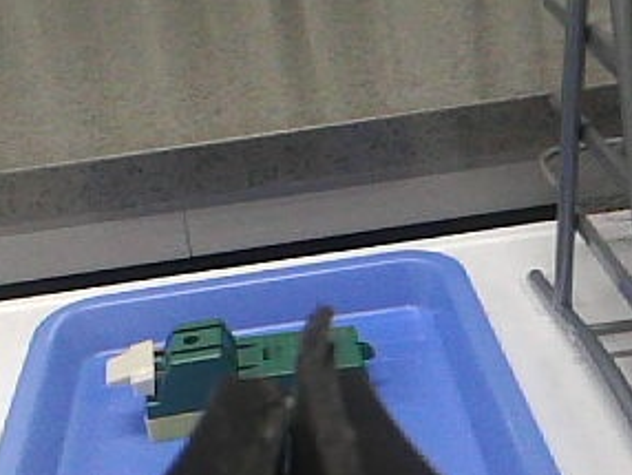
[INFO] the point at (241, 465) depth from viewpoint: 0.10 meters.
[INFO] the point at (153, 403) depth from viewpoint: 0.58 meters.
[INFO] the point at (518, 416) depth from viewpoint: 0.52 meters.
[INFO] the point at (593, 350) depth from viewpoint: 0.58 meters.
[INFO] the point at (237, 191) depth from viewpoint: 0.73 meters.
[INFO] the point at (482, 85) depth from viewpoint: 0.74 meters.
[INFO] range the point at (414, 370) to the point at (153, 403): 0.15 meters.
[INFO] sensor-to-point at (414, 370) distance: 0.61 meters.
